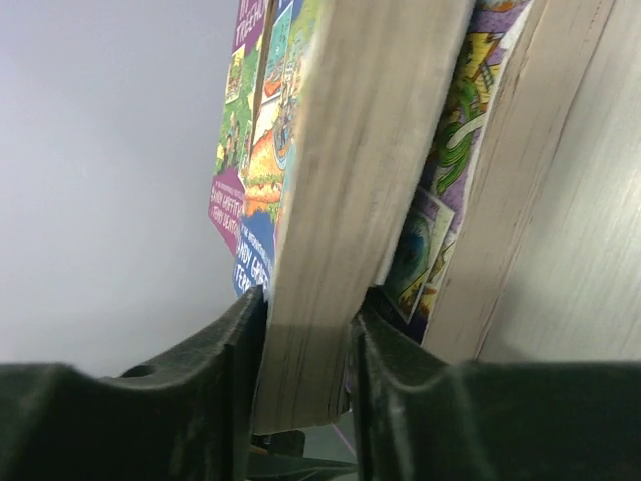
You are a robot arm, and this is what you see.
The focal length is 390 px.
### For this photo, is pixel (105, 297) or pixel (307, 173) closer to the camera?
Going with pixel (307, 173).

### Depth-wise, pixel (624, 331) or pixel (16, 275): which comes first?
Pixel (624, 331).

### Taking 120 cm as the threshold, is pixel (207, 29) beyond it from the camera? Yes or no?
no

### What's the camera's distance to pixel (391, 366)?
Its depth is about 7.4 cm.

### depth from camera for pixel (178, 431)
6.1 cm, roughly.

